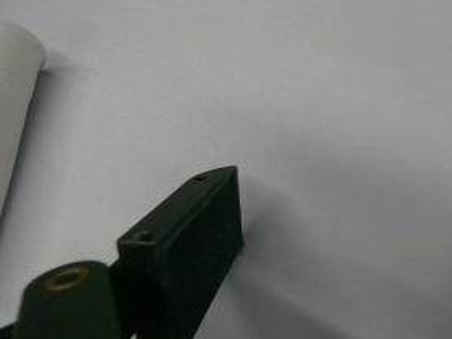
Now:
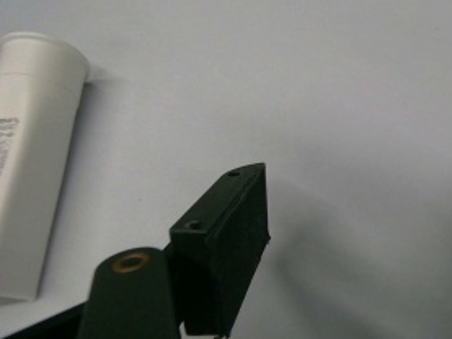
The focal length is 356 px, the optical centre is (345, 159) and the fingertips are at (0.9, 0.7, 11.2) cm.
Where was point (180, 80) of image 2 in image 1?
[151, 69]
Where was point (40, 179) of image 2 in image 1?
out of view
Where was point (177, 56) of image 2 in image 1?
[148, 43]
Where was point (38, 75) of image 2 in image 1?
out of view
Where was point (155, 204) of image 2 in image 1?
[119, 204]
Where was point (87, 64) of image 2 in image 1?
[43, 50]
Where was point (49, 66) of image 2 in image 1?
out of view
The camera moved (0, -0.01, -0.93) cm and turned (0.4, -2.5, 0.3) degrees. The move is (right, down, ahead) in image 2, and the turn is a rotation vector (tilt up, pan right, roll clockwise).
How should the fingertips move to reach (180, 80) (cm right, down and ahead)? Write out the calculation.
Same point in image 1: (151, 69)
Lens distortion: small, but the shift is too small to rely on once the turn is undone
Estimated depth ≈ 14.7 cm
Right of the camera = (x − centre x) × depth ÷ focal length = (180 − 345) × 14.7 ÷ 356 = -6.8 cm
Down from the camera = (y − centre y) × depth ÷ focal length = (80 − 159) × 14.7 ÷ 356 = -3.3 cm
Offset = (right, down, depth) − fingertips = (-6.8, -3.3, 14.7) − (0.9, 0.7, 11.2) = (-7.7, -4.0, 3.5) cm
Between the fingers? no
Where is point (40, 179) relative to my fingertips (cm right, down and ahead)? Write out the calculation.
Same point in image 1: out of view, so can't triangulate
Estimated depth ≈ 11.1 cm
Right of the camera = (x − centre x) × depth ÷ focal length = (40 − 345) × 11.1 ÷ 356 = -9.5 cm
Down from the camera = (y − centre y) × depth ÷ focal length = (179 − 159) × 11.1 ÷ 356 = 0.6 cm
Offset = (right, down, depth) − fingertips = (-9.5, 0.6, 11.1) − (0.9, 0.7, 11.2) = (-10.4, -0.1, -0.1) cm
Between the fingers? no
